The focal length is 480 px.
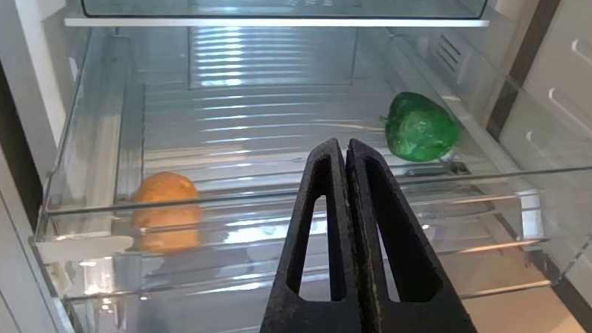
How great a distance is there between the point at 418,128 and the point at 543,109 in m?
0.131

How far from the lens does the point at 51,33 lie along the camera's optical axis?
1.523 feet

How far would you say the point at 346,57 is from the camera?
0.736 metres

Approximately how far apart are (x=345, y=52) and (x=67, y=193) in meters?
0.496

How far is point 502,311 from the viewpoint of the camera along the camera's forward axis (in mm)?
1044

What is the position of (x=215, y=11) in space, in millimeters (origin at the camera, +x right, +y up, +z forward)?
(-83, 159, 496)

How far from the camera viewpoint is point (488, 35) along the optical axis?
57.7 cm

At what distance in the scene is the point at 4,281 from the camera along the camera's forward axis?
0.681 metres

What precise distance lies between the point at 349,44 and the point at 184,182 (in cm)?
39.7

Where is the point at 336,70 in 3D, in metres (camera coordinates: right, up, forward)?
(0.060, 0.144, 0.725)

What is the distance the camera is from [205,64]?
2.303ft

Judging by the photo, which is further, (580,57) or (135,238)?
(580,57)

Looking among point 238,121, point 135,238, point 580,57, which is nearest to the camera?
point 135,238

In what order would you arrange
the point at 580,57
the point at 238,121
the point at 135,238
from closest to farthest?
the point at 135,238 < the point at 580,57 < the point at 238,121

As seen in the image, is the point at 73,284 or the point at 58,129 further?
the point at 58,129

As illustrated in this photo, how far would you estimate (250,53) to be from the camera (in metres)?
0.722

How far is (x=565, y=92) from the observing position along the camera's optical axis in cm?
46.8

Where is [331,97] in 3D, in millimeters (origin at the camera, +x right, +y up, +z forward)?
(50, 99, 696)

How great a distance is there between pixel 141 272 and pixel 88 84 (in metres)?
0.254

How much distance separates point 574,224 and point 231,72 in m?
0.474

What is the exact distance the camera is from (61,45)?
1.559 ft

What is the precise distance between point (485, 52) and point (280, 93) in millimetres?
276

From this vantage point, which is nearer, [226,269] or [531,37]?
[226,269]
